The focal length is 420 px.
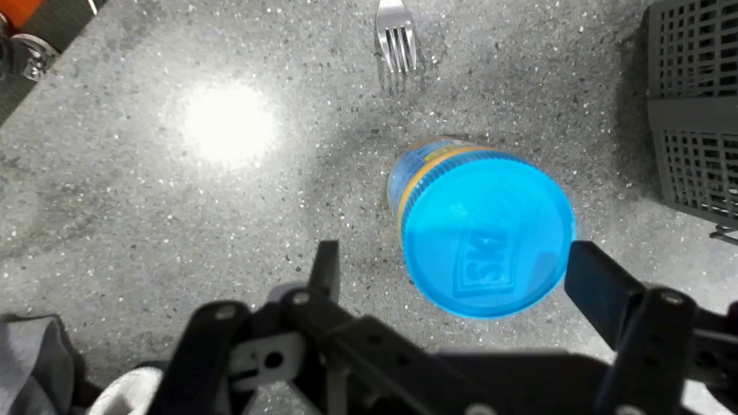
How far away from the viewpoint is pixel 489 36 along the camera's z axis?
28.3 cm

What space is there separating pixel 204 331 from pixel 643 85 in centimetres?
31.8

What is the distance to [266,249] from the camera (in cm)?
31.4

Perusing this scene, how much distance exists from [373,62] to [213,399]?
247 millimetres

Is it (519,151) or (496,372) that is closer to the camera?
(496,372)

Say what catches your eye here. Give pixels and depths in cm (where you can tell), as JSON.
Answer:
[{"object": "jar", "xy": [405, 172]}, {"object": "grey worktop", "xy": [145, 231], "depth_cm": 30.6}]

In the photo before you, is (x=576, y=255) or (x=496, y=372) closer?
(x=496, y=372)

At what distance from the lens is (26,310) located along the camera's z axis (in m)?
0.31

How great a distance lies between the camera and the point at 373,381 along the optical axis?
0.08 m

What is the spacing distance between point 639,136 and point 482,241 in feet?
0.66

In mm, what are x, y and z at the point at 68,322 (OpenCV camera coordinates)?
(-227, 85, 316)

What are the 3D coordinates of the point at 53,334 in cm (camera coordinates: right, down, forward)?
(-23.3, 9.2, 31.0)

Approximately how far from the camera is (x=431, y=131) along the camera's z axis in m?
0.30

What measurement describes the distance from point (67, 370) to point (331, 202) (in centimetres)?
23.4

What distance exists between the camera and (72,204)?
298 mm

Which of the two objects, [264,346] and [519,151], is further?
[519,151]

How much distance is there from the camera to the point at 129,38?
27.5 centimetres

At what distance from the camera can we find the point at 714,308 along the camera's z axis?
1.093ft
